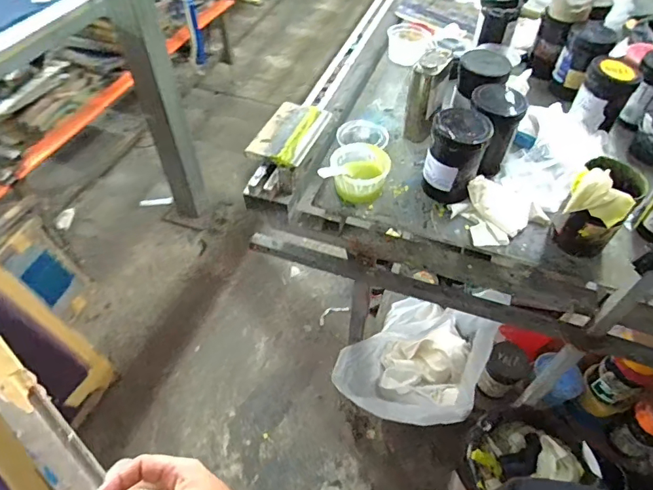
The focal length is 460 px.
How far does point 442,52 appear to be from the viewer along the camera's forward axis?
3.440ft

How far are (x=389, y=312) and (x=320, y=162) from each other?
676mm

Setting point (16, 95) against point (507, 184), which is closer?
point (507, 184)

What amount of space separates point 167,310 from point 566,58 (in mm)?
1550

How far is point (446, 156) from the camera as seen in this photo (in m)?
0.857

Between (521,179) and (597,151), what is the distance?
9.16 inches

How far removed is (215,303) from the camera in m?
1.780

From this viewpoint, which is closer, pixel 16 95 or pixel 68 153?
pixel 16 95

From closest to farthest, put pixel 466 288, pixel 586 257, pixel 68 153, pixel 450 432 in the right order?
pixel 586 257, pixel 466 288, pixel 450 432, pixel 68 153

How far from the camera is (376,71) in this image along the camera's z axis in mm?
1339

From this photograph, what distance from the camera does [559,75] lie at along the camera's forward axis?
122.4 centimetres

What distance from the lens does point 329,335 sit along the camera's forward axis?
5.577 ft

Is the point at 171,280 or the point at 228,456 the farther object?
the point at 171,280

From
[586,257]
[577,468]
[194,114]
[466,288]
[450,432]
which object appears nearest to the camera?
[586,257]

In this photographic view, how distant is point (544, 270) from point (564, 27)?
0.802 m

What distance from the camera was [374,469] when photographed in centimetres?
140.9

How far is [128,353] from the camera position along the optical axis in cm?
163.1

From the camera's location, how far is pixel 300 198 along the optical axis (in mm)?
1028

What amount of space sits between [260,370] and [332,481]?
1.433 ft

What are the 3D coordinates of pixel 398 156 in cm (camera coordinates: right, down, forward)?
(17.0, -20.6, 106.2)

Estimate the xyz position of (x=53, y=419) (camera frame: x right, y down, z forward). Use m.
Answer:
(-0.274, 0.176, 0.481)

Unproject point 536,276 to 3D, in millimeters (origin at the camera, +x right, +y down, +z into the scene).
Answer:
(393, 60, 834)

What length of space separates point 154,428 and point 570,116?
1.507 meters
